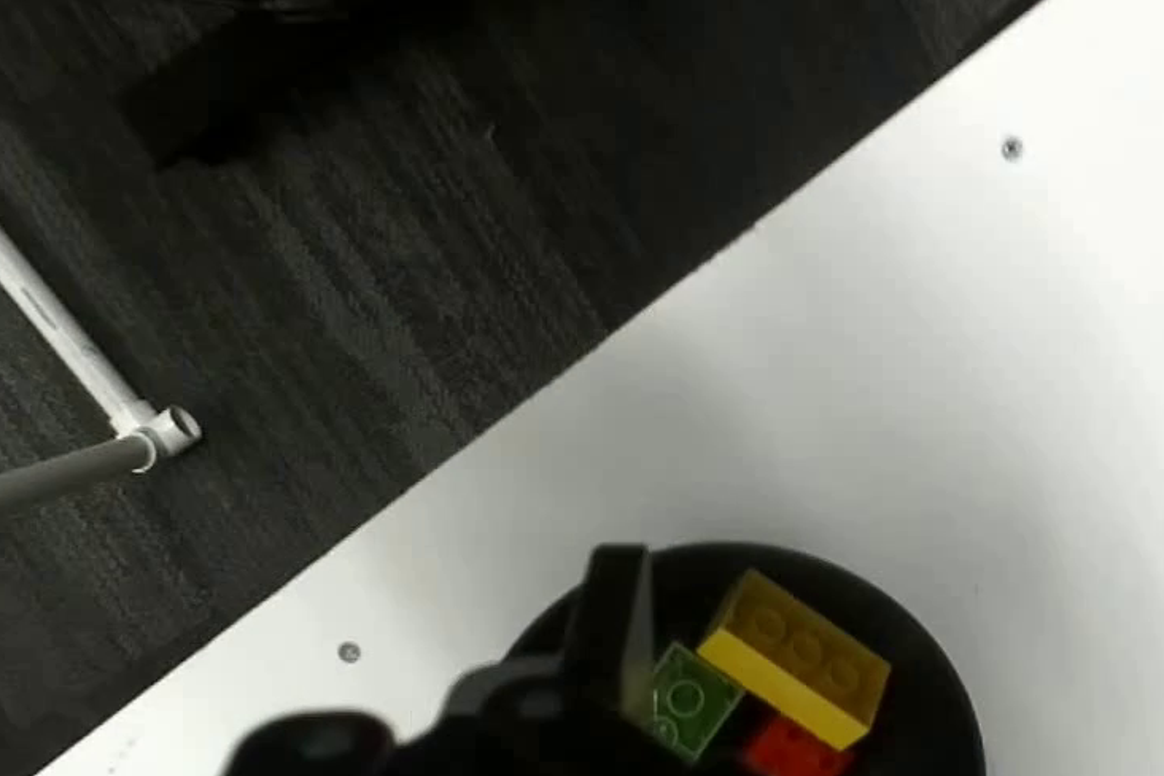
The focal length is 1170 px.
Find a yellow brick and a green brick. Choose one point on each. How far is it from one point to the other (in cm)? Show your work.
Yellow brick: at (795, 660), depth: about 38.3 cm
Green brick: at (697, 697), depth: about 41.6 cm
Gap across the image: about 3.8 cm
Depth gap = 41.6 - 38.3 = 3.3 cm
Distance = sqrt(gap across the image^2 + depth gap^2) = sqrt(3.8^2 + 3.3^2) = 5.0 cm
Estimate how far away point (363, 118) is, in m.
1.13
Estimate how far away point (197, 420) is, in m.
1.18
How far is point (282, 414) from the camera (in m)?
1.18
